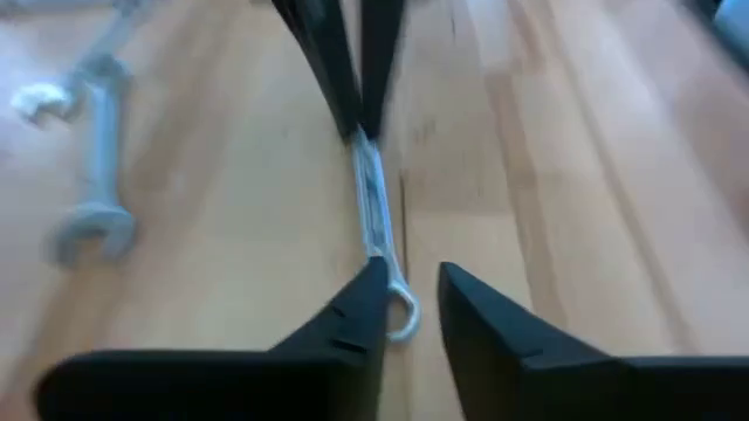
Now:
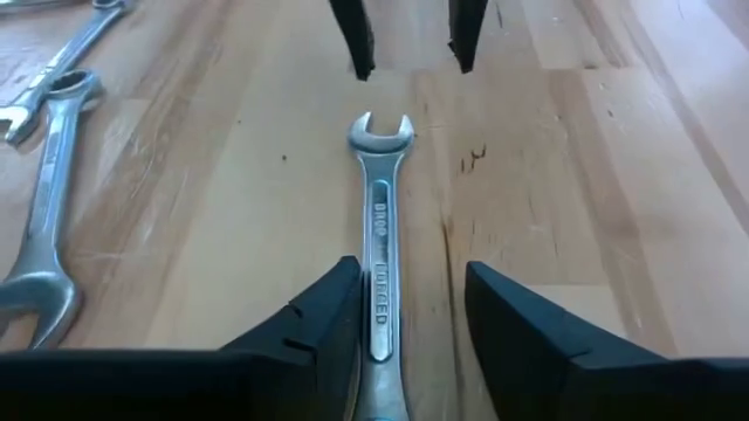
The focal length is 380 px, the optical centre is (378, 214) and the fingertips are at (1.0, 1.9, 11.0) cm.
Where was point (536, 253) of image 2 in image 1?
[464, 194]
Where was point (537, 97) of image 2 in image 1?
[477, 91]
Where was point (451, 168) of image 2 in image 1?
[408, 139]
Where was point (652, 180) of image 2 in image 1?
[549, 147]
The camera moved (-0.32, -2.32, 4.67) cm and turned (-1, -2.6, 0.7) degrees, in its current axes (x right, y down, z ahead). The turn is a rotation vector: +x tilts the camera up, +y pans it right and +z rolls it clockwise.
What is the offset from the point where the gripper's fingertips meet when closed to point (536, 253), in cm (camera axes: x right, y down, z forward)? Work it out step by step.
Match in image 1: (464, 194)
Lens distortion: small
Without the rotation = (464, 194) rotated by (1, 2.6, -0.7) degrees = (482, 186)
Parallax in y = 186 − 253 = -67 px
Pixels from centre = 186 − 214 = -28 px
Depth = (focal length × move down − pixels from centre × move ahead) / parallax = (380 × (-2.32) − (-28) × 4.67) / (-67) = (-881.6 − (-130.76)) / (-67) = -750.84 / (-67) = 11.2 cm
Right of the camera = (x − centre x) × depth / focal length = (536 − 378) × 11.2 / 380 = 4.7 cm
Down from the camera = (y − centre y) × depth / focal length = (253 − 214) × 11.2 / 380 = 1.1 cm
From the fingertips = (right, down, depth) − fingertips = (4.7, 1.1, 11.2) − (1.0, 1.9, 11.0) = (3.7, -0.8, 0.2) cm
Between the fingers? maybe
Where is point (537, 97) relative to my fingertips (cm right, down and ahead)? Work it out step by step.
Match in image 1: (477, 91)
Lens distortion: small
Without the rotation = (477, 91) rotated by (1, 2.6, -0.7) degrees = (495, 81)
Parallax in x = 495 − 537 = -42 px
Pixels from centre = 495 − 378 = 117 px
Depth = (focal length × move right − pixels from centre × move ahead) / parallax = (380 × (-0.32) − 117 × 4.67) / (-42) = (-121.6 − 546.39) / (-42) = -667.99 / (-42) = 15.9 cm
Right of the camera = (x − centre x) × depth / focal length = (537 − 378) × 15.9 / 380 = 6.7 cm
Down from the camera = (y − centre y) × depth / focal length = (97 − 214) × 15.9 / 380 = -4.9 cm
From the fingertips = (right, down, depth) − fingertips = (6.7, -4.9, 15.9) − (1.0, 1.9, 11.0) = (5.7, -6.8, 4.9) cm
Between the fingers? no
